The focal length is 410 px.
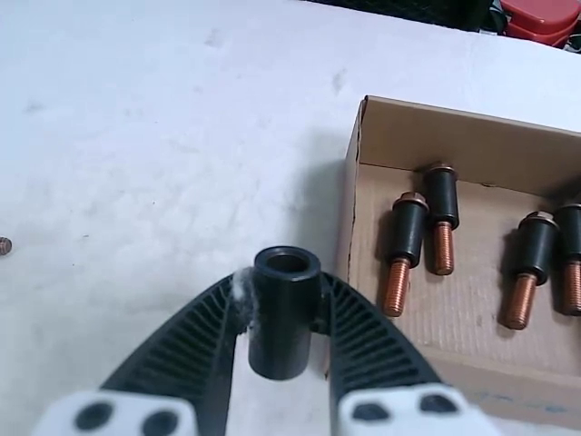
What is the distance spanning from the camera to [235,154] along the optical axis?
28.2cm

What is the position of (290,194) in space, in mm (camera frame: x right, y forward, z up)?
(-5, 264, 15)

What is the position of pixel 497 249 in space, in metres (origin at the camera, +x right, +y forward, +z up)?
(0.117, 0.241, -0.018)

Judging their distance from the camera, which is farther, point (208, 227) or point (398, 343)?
point (208, 227)

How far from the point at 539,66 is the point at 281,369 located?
41.3 centimetres

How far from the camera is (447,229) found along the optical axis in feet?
0.751

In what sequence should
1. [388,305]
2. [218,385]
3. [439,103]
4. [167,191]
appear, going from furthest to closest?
[439,103]
[167,191]
[388,305]
[218,385]

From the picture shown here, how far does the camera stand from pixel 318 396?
0.189 meters

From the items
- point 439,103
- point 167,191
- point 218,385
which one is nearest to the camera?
point 218,385

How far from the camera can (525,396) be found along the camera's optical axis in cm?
16.1

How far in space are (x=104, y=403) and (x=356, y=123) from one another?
0.656ft

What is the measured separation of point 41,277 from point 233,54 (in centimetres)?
23.9

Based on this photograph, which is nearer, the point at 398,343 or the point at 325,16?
the point at 398,343

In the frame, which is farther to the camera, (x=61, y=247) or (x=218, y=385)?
(x=61, y=247)

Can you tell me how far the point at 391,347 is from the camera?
0.314 ft

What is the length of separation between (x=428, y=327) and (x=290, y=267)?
0.112 metres

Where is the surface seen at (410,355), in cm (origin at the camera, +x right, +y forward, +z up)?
(2.5, 9.2, -3.1)

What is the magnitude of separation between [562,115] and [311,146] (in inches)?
9.05

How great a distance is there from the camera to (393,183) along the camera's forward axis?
264mm

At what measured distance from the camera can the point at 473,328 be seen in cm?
21.2

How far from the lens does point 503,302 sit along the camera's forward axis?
0.726ft

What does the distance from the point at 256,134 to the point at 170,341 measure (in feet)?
0.721

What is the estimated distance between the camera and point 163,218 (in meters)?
0.242
